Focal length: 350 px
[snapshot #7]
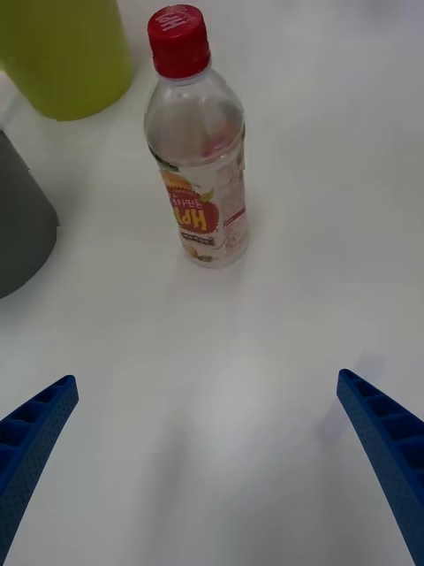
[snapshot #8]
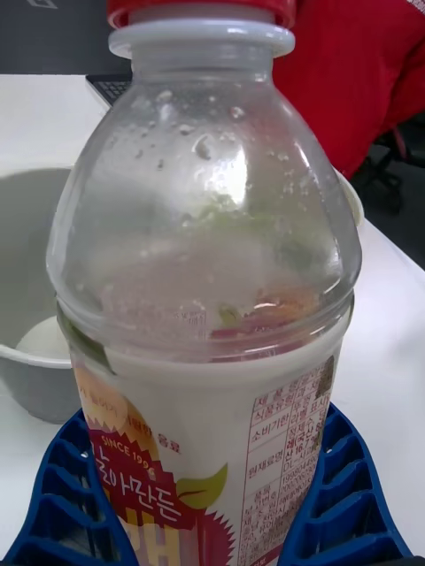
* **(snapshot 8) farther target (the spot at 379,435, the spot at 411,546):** the spot at 379,435
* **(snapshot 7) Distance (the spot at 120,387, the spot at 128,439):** 4.4 cm
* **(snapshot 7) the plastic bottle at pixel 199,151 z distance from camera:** 21.7 cm
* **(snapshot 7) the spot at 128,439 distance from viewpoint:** 28.9 cm
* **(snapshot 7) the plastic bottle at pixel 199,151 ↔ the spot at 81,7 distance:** 29.6 cm
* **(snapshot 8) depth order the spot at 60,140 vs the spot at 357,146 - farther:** the spot at 357,146
